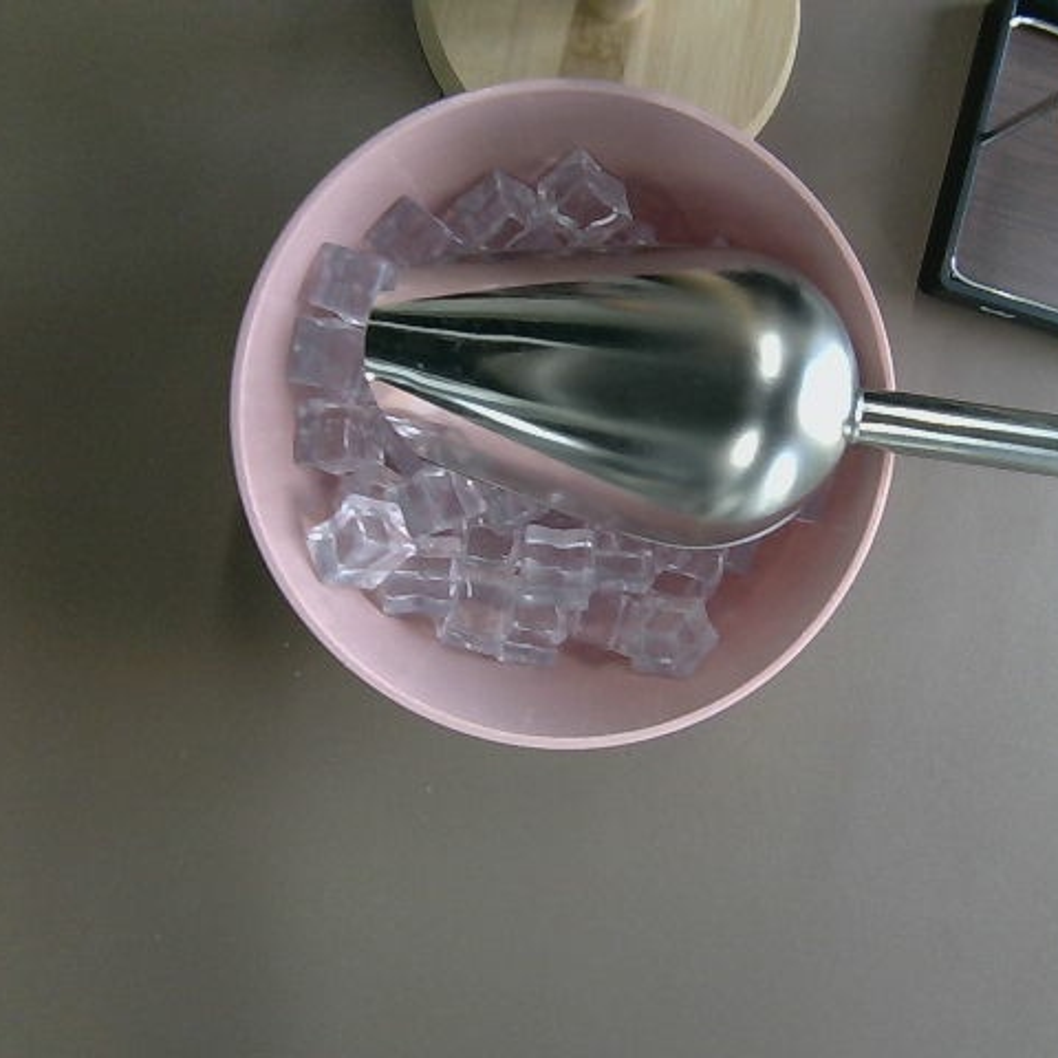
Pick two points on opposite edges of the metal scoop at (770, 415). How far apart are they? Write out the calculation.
Actual size: about 8.0 cm
Edges: (770, 261), (770, 527)
Apparent size = 527 - 261 = 266 px
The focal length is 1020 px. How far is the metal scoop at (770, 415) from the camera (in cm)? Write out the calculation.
Distance = focal length * actual size / apparent size = 1020 * 8.0 / 266 = 30.7 cm
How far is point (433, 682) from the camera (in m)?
0.315
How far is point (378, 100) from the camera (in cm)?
37.8
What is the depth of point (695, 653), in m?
0.344
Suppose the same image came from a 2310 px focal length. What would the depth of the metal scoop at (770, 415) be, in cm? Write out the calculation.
Distance = focal length * actual size / apparent size = 2310 * 8.0 / 266 = 69.5 cm
